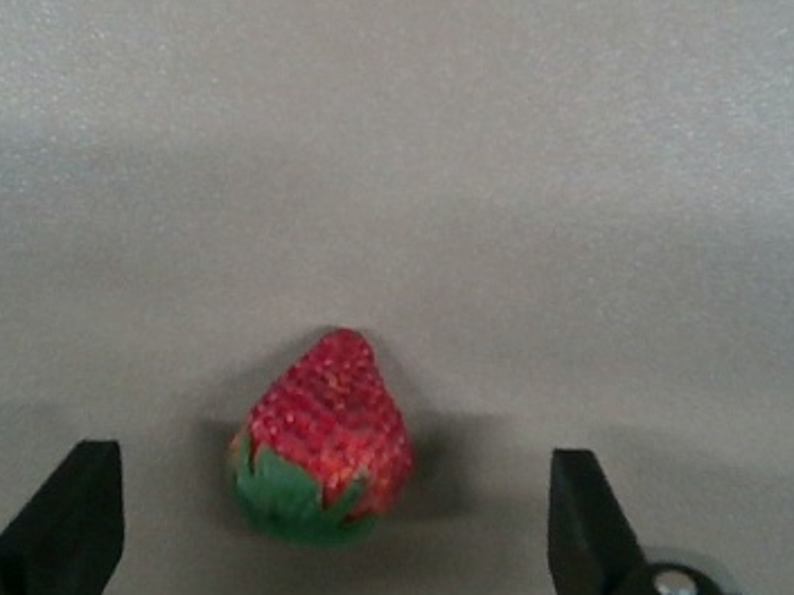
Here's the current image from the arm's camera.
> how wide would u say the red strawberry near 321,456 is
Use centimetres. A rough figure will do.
roughly 3 cm
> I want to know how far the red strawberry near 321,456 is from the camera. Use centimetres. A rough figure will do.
roughly 14 cm
